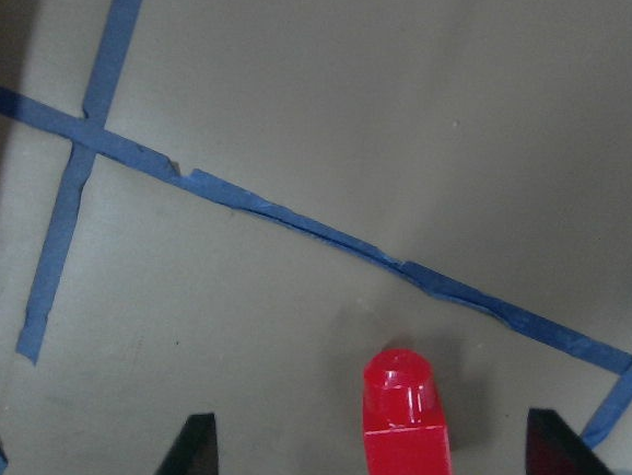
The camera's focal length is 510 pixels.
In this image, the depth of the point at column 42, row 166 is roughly 19.9 centimetres.
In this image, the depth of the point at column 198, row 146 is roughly 19.1 centimetres.
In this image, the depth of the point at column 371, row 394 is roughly 19.1 centimetres.
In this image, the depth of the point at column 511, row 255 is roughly 19.1 centimetres.
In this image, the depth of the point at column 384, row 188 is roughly 18.8 centimetres.
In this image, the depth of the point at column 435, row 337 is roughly 20.3 centimetres.
